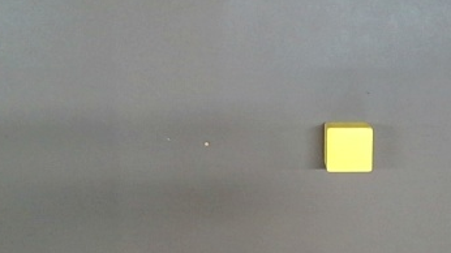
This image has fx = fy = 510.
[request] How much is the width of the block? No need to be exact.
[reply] 5 cm.
